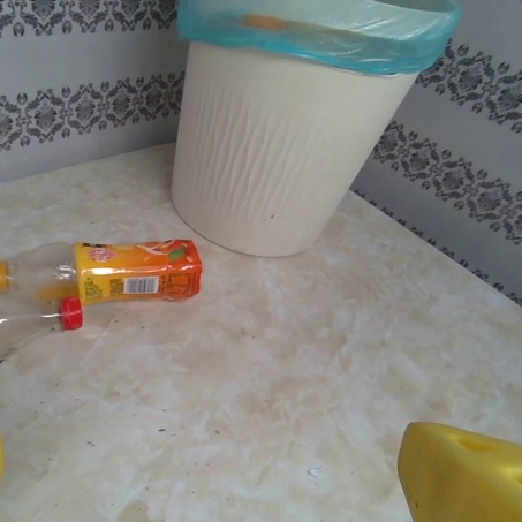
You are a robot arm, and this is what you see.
Should a centred tool travel away from or towards the right side of the frame to grab the orange-labelled bottle at x=138, y=272?
Answer: away from
If the image is split into two equal columns numbered 0 and 1 from the right, which holds the orange-labelled bottle at x=138, y=272, column 0 or column 1?
Answer: column 1
